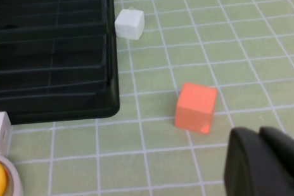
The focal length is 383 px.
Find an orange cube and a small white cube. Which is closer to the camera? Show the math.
Orange cube: at (196, 107), depth ~ 42.1 cm
Small white cube: at (128, 24), depth ~ 56.9 cm
Depths: 42.1 < 56.9
Answer: orange cube
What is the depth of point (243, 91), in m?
0.49
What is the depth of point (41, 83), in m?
0.47
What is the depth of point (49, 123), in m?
0.47
